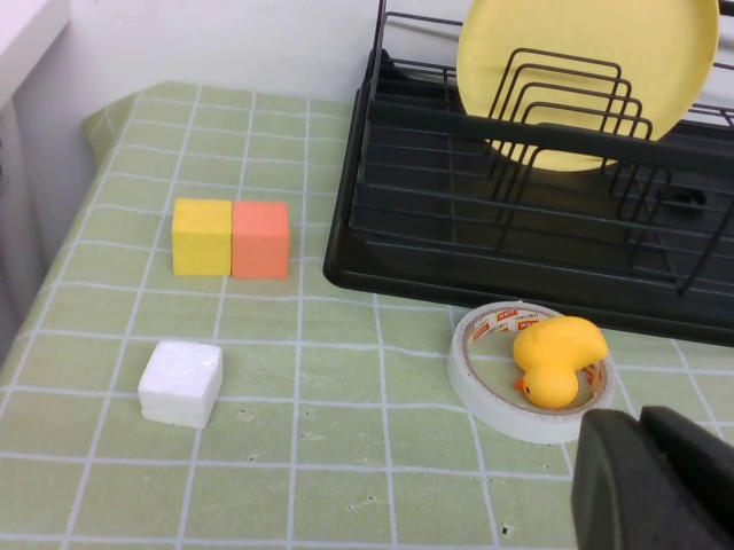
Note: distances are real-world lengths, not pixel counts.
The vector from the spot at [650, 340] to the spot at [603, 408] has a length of 10 cm.
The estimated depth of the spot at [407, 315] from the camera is 46 cm.
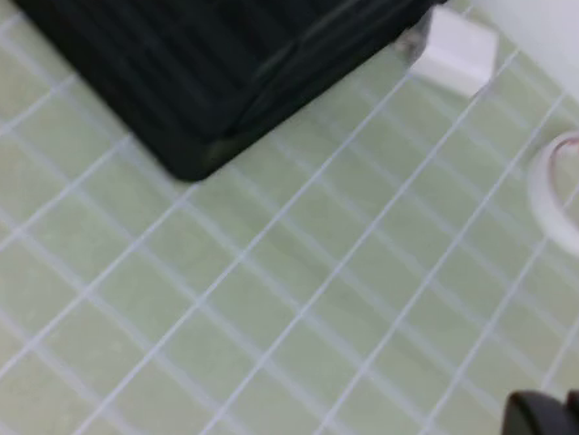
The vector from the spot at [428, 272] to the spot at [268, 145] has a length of 13 cm.
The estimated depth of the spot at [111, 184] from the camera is 45 cm.
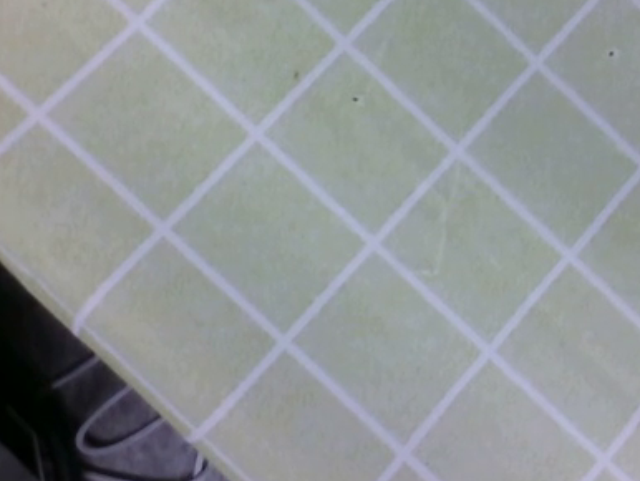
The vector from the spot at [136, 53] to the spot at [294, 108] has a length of 5 cm.
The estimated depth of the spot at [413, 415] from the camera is 31 cm.
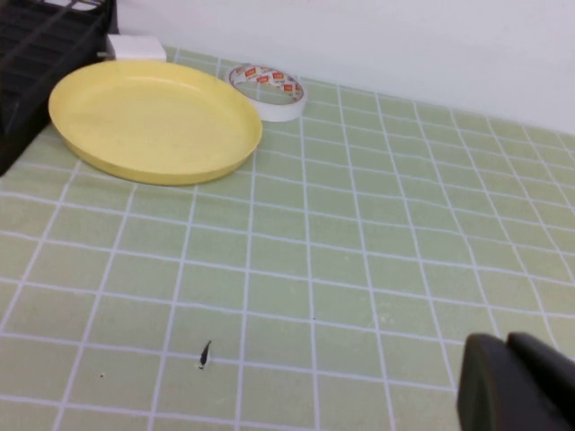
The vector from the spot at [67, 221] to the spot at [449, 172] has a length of 39 cm.
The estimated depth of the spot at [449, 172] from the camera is 60 cm.
